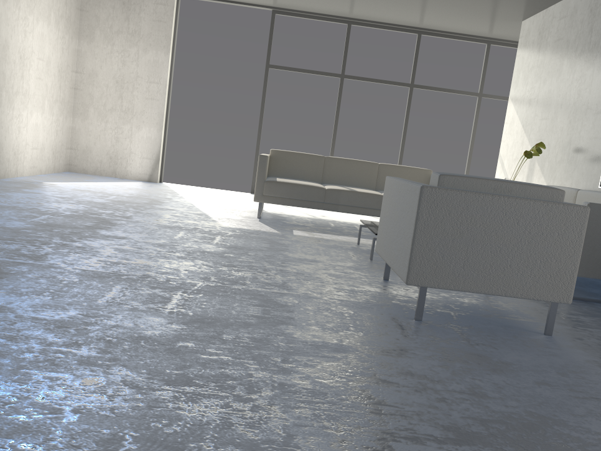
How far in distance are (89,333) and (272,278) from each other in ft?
3.94

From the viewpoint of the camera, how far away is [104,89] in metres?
7.24

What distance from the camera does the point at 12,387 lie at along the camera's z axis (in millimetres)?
1371

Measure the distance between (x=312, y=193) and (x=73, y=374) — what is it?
3.78m

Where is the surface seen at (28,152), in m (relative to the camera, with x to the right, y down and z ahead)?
(-3.04, -0.82, 6.16)

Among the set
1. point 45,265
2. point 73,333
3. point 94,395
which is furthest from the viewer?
point 45,265

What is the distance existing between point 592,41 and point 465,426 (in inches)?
180

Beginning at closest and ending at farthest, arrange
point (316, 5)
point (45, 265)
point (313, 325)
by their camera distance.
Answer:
point (313, 325) < point (45, 265) < point (316, 5)

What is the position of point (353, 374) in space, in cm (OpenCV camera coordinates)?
(17, 47, 174)

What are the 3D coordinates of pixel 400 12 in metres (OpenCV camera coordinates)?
(1.23, -2.61, 6.74)

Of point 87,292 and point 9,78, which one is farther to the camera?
point 9,78

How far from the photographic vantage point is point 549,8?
583 centimetres

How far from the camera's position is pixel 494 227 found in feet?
7.79

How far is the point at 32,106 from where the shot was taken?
609 cm

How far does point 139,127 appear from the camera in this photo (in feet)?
24.0

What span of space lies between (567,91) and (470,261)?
3646mm

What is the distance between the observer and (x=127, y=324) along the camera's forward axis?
192 centimetres

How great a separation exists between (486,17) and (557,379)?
5626 millimetres

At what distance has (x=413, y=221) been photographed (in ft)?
7.86

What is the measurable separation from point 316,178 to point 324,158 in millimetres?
213

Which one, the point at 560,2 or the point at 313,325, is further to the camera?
the point at 560,2

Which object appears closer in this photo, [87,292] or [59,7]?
[87,292]

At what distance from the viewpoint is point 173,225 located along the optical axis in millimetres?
4129
